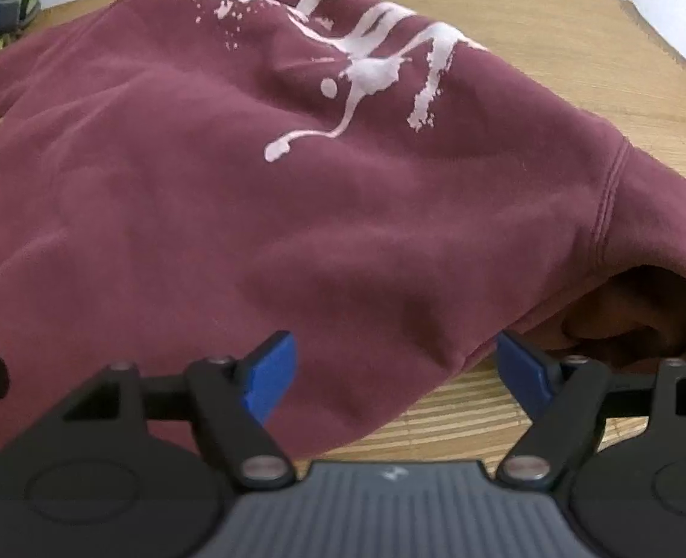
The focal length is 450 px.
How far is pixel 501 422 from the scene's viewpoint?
0.686 feet

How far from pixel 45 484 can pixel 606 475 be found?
85mm

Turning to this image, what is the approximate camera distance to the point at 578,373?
8.6 cm

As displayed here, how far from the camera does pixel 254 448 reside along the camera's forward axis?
68mm

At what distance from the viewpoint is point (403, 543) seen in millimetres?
47

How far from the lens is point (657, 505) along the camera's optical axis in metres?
0.044

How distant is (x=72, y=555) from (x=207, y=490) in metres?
0.023

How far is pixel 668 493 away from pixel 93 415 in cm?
10.8

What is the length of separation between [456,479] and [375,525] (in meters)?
0.014

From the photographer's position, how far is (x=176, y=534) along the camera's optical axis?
0.159 ft

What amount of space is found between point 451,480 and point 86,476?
56mm

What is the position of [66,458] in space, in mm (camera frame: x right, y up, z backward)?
(-47, -29, -60)

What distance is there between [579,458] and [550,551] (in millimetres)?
25

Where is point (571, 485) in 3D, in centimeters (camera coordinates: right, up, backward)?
(3.2, -3.0, -5.3)

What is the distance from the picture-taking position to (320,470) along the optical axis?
62mm

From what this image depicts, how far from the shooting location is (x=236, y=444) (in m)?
0.069

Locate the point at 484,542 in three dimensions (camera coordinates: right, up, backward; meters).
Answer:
(0.016, -0.032, -0.045)

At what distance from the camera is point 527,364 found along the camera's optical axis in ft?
0.345
